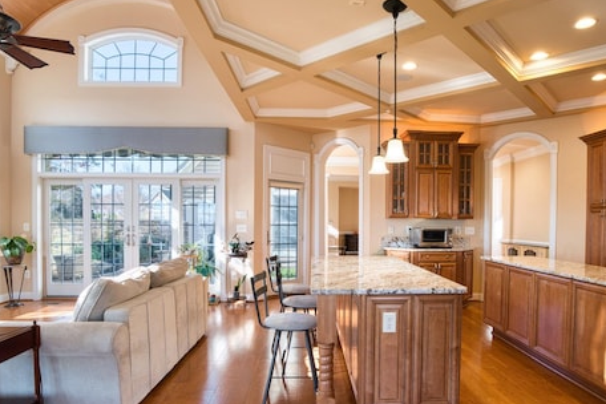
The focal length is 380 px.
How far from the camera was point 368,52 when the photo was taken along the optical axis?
135 inches

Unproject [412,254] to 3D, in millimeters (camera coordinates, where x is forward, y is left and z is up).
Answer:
(5313, -1593, -765)

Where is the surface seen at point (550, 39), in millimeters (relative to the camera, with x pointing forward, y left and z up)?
(3312, -2216, 1443)

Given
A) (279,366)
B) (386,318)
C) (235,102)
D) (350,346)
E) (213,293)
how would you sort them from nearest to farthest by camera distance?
(386,318)
(350,346)
(279,366)
(235,102)
(213,293)

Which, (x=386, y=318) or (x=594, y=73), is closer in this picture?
(x=386, y=318)

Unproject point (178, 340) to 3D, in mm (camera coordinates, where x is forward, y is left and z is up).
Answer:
(3400, 1088, -1242)

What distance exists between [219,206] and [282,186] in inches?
42.4

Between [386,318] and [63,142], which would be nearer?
[386,318]

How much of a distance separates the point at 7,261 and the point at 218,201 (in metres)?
3.22

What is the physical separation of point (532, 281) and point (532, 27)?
2.18 m

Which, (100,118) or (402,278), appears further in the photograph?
(100,118)

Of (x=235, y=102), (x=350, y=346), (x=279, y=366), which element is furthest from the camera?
(x=235, y=102)

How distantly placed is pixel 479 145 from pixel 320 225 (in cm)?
288

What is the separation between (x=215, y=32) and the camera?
336 cm

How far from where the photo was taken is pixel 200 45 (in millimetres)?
3581

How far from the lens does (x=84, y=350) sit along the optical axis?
2.32 metres

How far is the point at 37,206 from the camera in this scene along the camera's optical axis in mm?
6533

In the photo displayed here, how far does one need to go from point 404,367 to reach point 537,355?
1857 millimetres

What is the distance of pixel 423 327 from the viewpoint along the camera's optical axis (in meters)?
2.22

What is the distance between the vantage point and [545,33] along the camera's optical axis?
323cm

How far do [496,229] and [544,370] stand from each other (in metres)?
6.01

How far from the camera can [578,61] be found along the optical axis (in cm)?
358

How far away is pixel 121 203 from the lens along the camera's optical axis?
6455 millimetres
